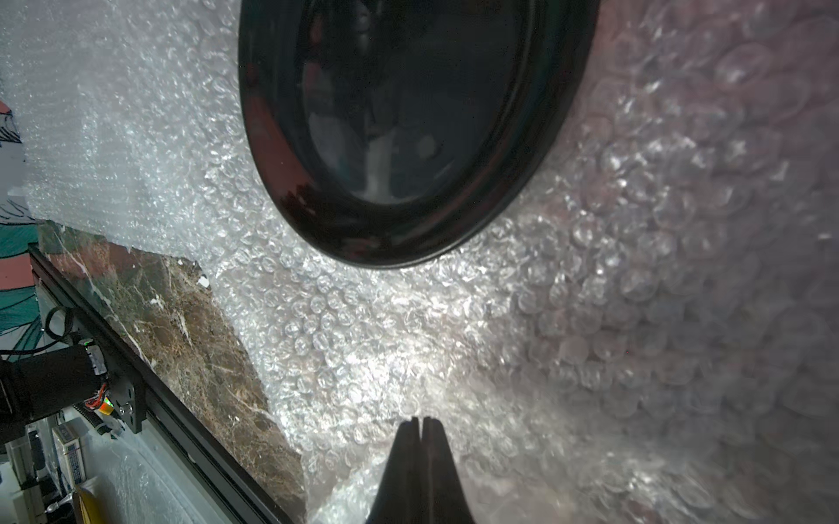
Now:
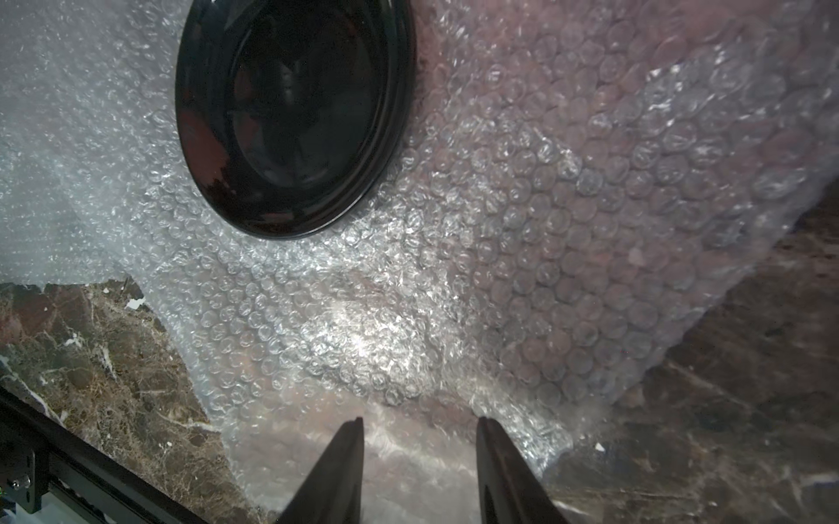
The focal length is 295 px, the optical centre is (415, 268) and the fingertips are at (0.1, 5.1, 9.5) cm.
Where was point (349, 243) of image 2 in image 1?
[438, 278]
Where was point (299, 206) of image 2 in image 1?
[383, 234]
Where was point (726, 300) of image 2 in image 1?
out of view
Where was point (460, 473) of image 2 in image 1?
out of view
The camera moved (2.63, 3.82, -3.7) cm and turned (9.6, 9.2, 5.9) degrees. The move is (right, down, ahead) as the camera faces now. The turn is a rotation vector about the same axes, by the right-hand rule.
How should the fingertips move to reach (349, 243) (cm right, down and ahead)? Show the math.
Match in image 1: (438, 278)
Lens distortion: small
With the camera's turn undone = (438, 278) rotated by (-9.6, -9.2, -5.9) degrees = (394, 328)
Parallax in y = 328 − 243 = 85 px
Pixels from centre = 328 − 268 = 60 px
Depth = (focal length × move down − pixels from centre × move ahead) / parallax = (295 × 3.82 − 60 × (-3.7)) / 85 = (1126.9 − (-222)) / 85 = 1348.9 / 85 = 15.9 cm
Right of the camera = (x − centre x) × depth / focal length = (349 − 415) × 15.9 / 295 = -3.6 cm
Down from the camera = (y − centre y) × depth / focal length = (243 − 268) × 15.9 / 295 = -1.3 cm
Offset = (right, down, depth) − fingertips = (-3.6, -1.3, 15.9) − (0.1, 5.1, 9.5) = (-3.7, -6.4, 6.4) cm
Between the fingers? no
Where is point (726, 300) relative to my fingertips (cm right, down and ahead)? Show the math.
Match in image 1: out of view, so can't triangulate
Depth by eye ≈ 11.2 cm
Right of the camera = (x − centre x) × depth / focal length = (726 − 415) × 11.2 / 295 = 11.8 cm
Down from the camera = (y − centre y) × depth / focal length = (300 − 268) × 11.2 / 295 = 1.2 cm
Offset = (right, down, depth) − fingertips = (11.8, 1.2, 11.2) − (0.1, 5.1, 9.5) = (11.7, -3.9, 1.7) cm
Between the fingers? no
